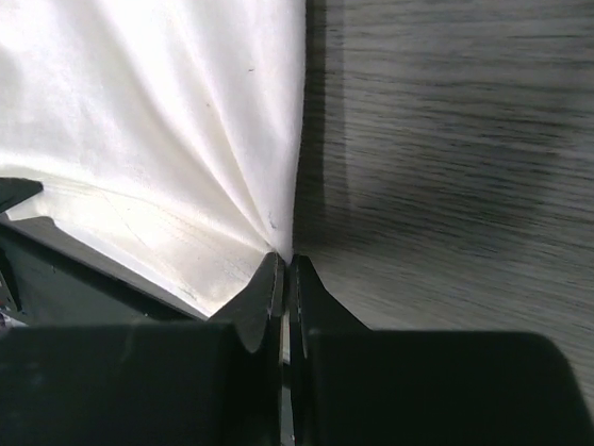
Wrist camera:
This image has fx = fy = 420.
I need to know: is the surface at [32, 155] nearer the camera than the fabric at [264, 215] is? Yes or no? No.
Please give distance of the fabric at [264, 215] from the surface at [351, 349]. 109 millimeters.
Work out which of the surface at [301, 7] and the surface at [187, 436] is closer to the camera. The surface at [187, 436].
